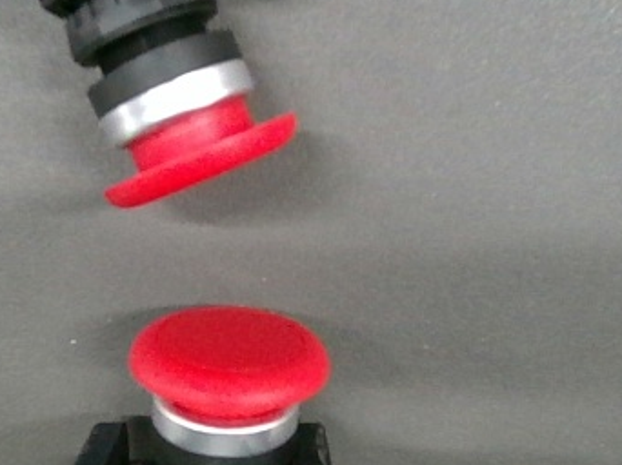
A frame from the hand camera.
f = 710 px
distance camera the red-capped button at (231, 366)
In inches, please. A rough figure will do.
Approximately 5 inches

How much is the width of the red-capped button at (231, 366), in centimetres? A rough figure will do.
Approximately 4 centimetres

